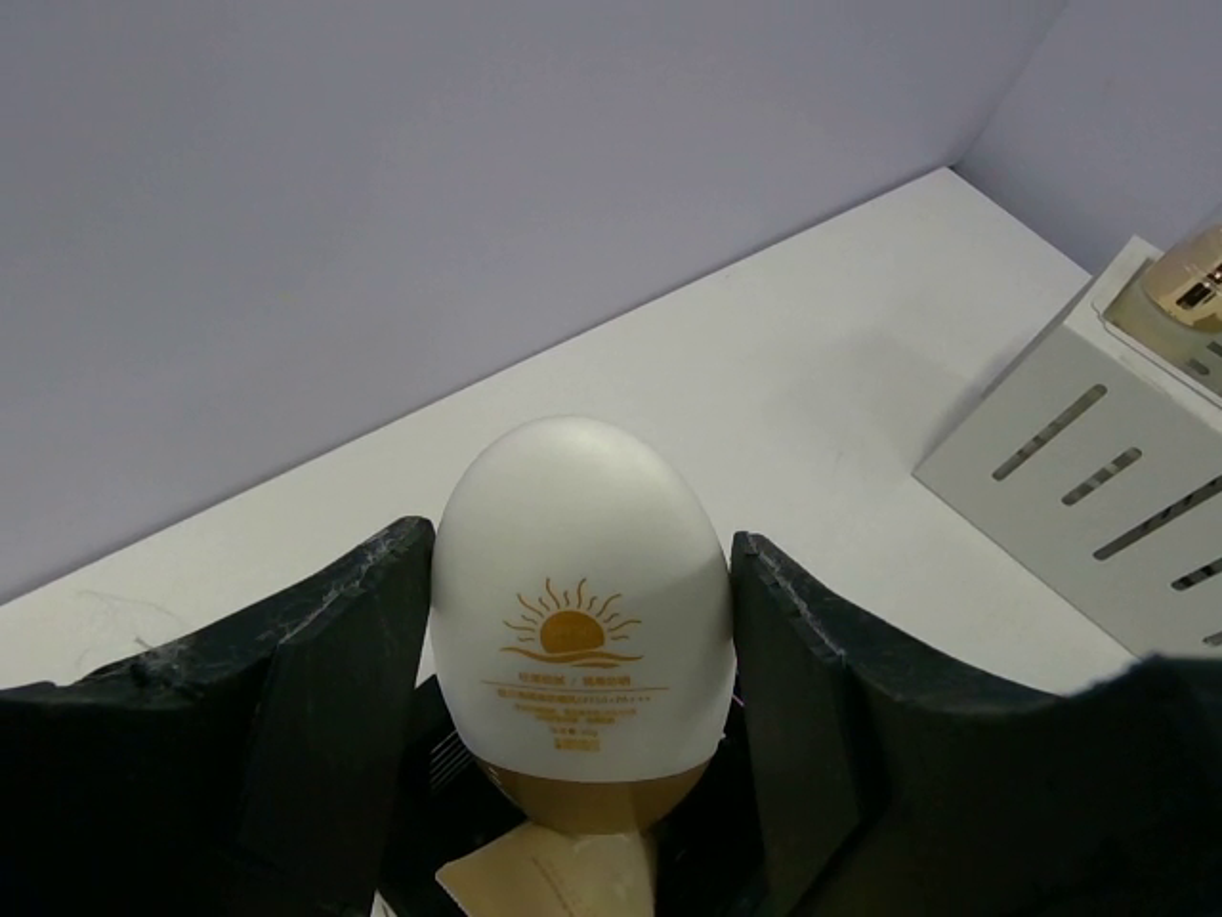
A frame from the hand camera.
1. Which is nearer to bumping into the bottom border of the picture: the beige palette or the white-gold oval compact?
the beige palette
2. Pushing a blind up over this picture from the bottom, which disappears first: the beige palette or the white-gold oval compact?
the beige palette
